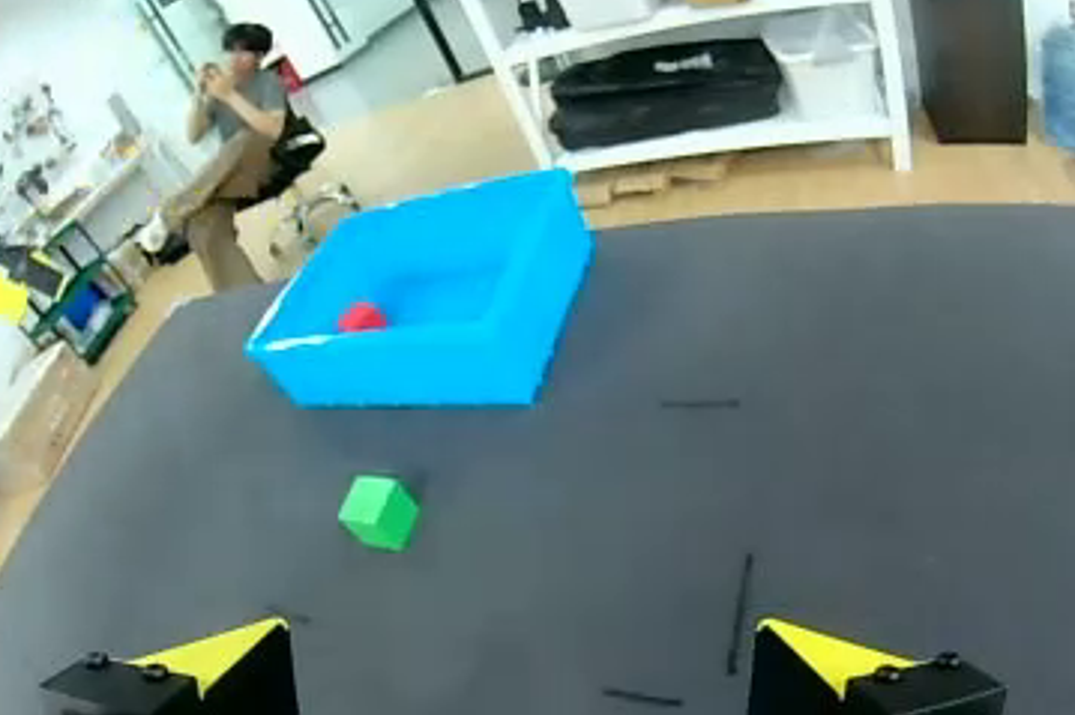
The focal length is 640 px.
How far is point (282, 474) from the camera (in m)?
0.45
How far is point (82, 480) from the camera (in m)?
0.59
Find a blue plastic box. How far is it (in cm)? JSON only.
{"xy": [474, 270], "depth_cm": 51.8}
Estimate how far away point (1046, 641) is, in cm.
18.8
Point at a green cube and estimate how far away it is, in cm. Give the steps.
Location: (381, 510)
Opposite edges: (347, 495), (414, 528)
Size in the image = √((414 - 347)² + (528 - 495)²) = 75 px
Actual size ≈ 4.4 cm
Depth = focal length × actual size / size in the image = 640 × 4.4 / 75 = 37.5 cm
